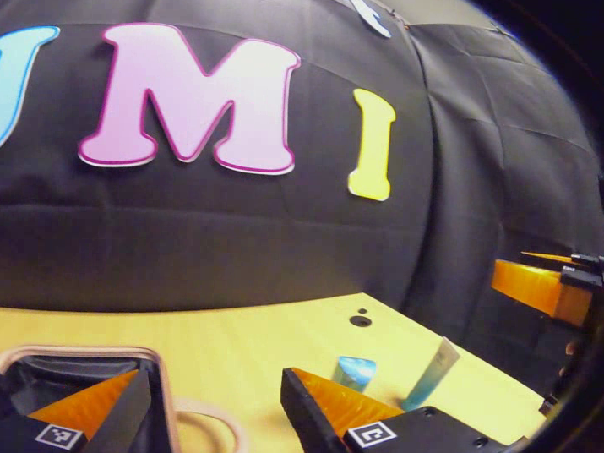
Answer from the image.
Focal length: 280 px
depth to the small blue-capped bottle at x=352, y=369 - 24 cm
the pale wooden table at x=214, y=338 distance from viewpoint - 43 cm
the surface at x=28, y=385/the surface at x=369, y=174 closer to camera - the surface at x=28, y=385
